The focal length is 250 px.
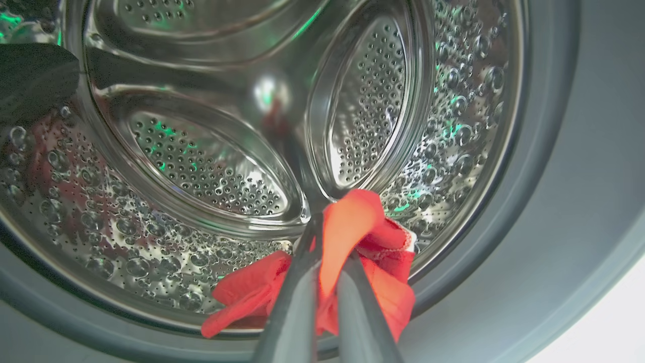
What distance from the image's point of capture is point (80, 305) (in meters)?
0.139

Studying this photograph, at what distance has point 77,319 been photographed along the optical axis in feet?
0.435

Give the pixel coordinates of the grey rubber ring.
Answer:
(554,152)

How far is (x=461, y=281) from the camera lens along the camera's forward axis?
14.4 centimetres

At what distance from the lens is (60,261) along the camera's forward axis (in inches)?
5.72

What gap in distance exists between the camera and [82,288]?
0.481 ft

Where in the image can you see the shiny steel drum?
(201, 161)
